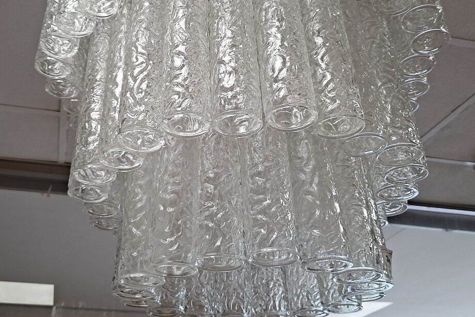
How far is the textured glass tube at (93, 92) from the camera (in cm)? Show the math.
Endpoints: (97, 21), (102, 185)
Physical size ≈ 22.2 cm
Size in the image = √((102 − 97)² + (185 − 21)²) = 164 px
Focal length ≈ 500 px
Depth = focal length × physical size ÷ size in the image = 500 × 22.2 ÷ 164 = 67.7 cm
